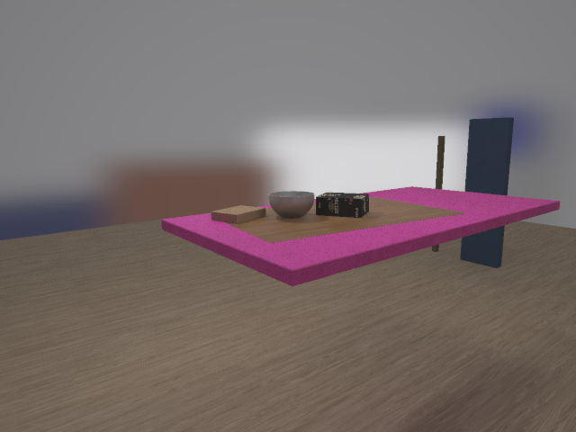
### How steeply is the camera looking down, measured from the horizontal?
11 degrees.

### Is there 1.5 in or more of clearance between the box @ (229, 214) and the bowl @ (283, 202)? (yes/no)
No.

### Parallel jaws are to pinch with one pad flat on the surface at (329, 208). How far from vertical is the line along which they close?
90 degrees.

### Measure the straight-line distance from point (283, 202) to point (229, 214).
5.6 in.

